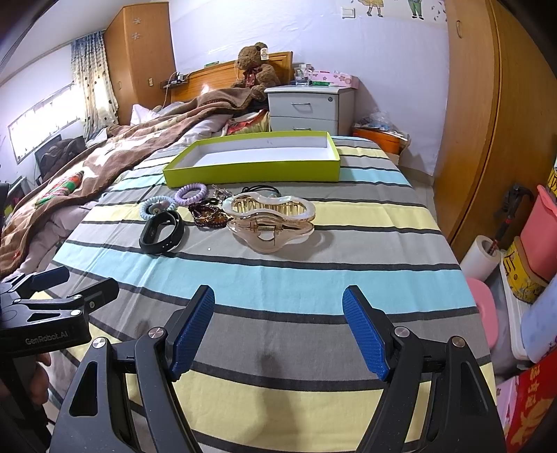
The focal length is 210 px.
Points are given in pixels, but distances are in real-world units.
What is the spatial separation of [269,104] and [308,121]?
9.40 inches

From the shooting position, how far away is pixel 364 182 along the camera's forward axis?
0.951ft

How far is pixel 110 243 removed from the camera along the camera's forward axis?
0.234 m

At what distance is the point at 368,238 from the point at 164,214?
0.802 feet

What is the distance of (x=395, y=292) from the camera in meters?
0.157

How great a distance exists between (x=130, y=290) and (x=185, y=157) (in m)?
0.287

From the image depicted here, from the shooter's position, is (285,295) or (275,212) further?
(275,212)

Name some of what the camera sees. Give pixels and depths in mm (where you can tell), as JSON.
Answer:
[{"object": "open green box", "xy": [254, 173], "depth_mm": 295}, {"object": "blue coil hair tie", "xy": [157, 206]}, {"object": "black wristband", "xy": [162, 232], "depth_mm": 241}, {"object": "purple coil hair tie", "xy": [191, 193]}]

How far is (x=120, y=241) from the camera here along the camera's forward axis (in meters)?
0.235

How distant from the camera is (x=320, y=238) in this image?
21.2 centimetres

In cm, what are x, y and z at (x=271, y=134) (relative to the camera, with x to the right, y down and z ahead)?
(-1.1, -19.9, 39.7)

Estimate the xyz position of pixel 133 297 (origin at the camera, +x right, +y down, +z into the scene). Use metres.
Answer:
(-0.141, 0.062, 0.170)

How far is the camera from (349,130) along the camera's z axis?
1.143 m

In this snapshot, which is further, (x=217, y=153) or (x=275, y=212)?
(x=217, y=153)

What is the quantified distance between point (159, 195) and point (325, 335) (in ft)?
1.034

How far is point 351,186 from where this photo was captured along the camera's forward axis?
11.14 inches

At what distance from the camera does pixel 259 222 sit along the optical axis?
19.5cm

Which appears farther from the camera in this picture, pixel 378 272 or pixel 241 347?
pixel 378 272
